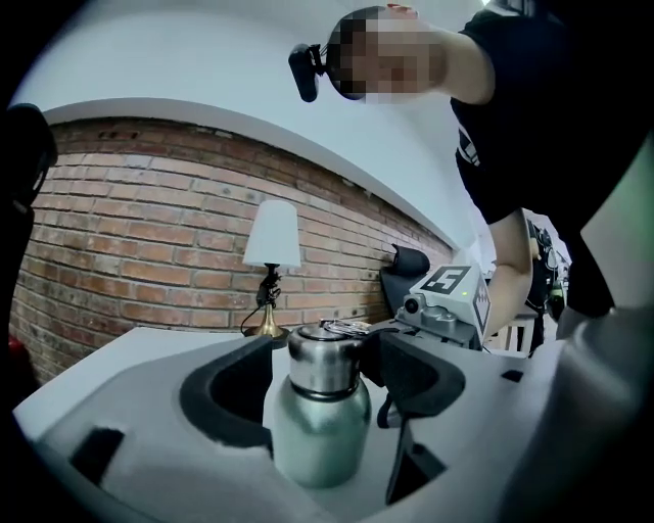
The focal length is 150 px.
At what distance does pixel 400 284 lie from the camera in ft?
2.445

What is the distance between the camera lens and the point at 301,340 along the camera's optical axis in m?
0.088

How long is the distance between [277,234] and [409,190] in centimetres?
92.6

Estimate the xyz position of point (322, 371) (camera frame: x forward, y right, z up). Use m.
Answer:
(0.078, -0.004, -0.065)

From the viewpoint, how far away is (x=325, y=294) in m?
0.638

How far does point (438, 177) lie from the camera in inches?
48.78

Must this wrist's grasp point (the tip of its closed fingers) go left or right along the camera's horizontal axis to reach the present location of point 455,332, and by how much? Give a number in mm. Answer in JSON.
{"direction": "right", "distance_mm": 118}

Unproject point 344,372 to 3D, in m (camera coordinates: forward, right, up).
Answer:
(0.081, 0.010, -0.068)

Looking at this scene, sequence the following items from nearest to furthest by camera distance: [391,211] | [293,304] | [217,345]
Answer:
[217,345] → [293,304] → [391,211]

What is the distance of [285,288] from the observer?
0.544 meters

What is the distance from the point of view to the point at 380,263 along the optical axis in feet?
2.860

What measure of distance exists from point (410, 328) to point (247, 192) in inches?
23.95

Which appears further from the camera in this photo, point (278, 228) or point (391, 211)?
point (391, 211)

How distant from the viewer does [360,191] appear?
0.841m

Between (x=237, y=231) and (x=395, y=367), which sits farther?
(x=237, y=231)

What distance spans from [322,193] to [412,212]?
72.4 cm

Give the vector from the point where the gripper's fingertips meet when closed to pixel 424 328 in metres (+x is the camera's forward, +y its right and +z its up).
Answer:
(0.040, 0.101, -0.024)

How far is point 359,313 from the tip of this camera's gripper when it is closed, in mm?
676

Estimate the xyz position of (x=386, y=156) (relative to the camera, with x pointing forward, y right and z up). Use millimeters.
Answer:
(787, 348, 620)

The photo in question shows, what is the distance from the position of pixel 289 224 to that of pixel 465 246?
2.612 meters

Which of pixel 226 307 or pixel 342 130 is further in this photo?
pixel 342 130

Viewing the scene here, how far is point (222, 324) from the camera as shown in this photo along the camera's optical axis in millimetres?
408

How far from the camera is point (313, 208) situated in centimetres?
64.7

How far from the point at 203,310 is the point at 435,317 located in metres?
0.559

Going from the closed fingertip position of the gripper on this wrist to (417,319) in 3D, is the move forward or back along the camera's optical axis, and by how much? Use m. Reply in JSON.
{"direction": "forward", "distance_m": 0.053}

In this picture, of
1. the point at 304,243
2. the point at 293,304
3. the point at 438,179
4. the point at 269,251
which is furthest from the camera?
the point at 438,179

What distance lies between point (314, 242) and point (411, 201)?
72.0 cm
